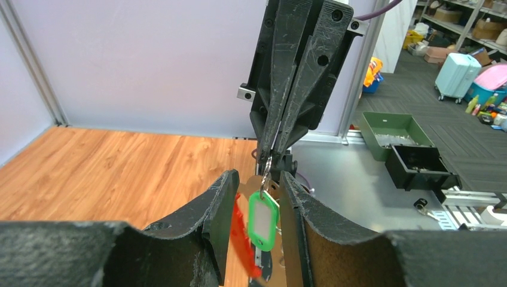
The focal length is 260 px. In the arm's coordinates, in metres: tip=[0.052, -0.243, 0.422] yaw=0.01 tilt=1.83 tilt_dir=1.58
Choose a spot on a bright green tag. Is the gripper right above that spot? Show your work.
Bright green tag: pixel (263, 207)
Spot straight below the gripper: (255, 189)
Offset right in the picture: about 0.005 m
Offset up in the picture: about -0.007 m
Picture right, in the arm's axes = (cos(yaw), sin(yaw)) = (cos(0.01), sin(0.01)) = (1.000, 0.010)
Picture up, in the arm's axes = (-sin(yaw), cos(yaw)) = (-0.010, 1.000)
Move = offset right * picture right + offset up * picture up = 0.005 * (1.000, 0.010) + (-0.007) * (-0.010, 1.000) = (0.005, -0.007) m
Goal = tip + move = (0.052, -0.243) + (0.005, -0.007) = (0.057, -0.250) m
Distance to move = sqrt(0.005^2 + (-0.007)^2) = 0.009 m
Lined up (within 0.02 m)? 0.009 < 0.02, so yes
